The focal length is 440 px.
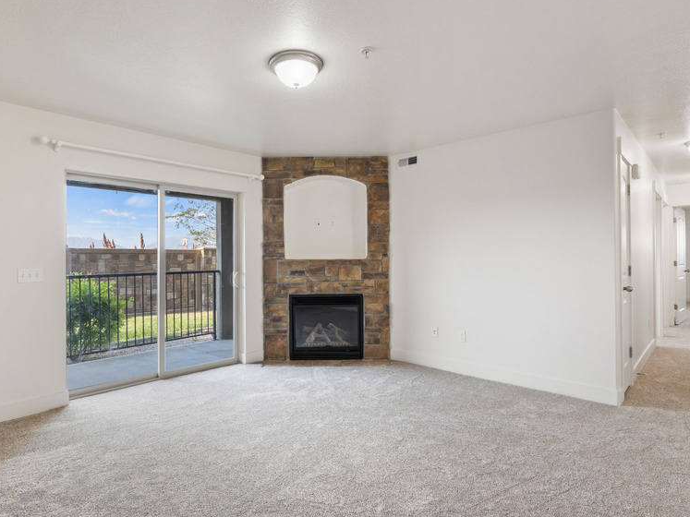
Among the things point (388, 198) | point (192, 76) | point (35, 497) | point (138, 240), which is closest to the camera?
point (35, 497)

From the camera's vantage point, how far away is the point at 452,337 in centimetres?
476

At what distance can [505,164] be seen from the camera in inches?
169

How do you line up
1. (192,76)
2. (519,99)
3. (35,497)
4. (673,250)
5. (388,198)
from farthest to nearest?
(673,250)
(388,198)
(519,99)
(192,76)
(35,497)

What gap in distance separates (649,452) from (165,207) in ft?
14.2

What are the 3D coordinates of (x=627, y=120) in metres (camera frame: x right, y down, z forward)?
(2.42, -1.19, 3.97)

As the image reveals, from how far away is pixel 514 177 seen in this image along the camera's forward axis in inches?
167

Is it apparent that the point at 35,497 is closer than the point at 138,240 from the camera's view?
Yes

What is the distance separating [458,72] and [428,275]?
250 centimetres

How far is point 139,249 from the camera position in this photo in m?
4.20

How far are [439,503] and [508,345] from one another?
95.0 inches

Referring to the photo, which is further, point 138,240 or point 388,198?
point 388,198

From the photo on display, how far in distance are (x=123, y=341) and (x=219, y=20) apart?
128 inches

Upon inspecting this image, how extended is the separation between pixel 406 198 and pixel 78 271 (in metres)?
3.45

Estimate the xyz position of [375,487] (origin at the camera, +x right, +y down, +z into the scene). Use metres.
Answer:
(0.15, 1.20, 2.33)

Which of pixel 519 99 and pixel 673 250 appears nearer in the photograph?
pixel 519 99

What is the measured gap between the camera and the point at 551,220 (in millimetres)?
4021

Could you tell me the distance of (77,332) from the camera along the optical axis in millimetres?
3891

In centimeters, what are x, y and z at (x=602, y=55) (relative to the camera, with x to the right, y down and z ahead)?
(151, -119, 270)

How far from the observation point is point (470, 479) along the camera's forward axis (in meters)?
2.43

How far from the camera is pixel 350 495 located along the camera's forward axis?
225cm

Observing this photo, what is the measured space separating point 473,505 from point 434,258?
2996mm

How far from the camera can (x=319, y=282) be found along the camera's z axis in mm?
5159
